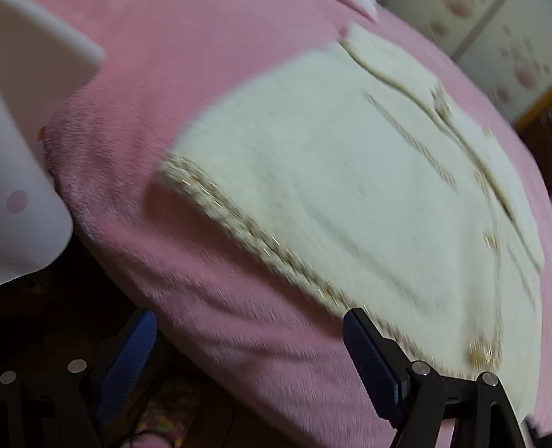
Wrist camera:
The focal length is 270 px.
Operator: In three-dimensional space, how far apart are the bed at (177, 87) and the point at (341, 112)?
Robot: 14.0 cm.
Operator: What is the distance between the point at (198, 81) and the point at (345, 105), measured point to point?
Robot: 13.1 cm.
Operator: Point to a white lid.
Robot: Not in the image.
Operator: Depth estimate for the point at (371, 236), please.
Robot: 17.3 cm.
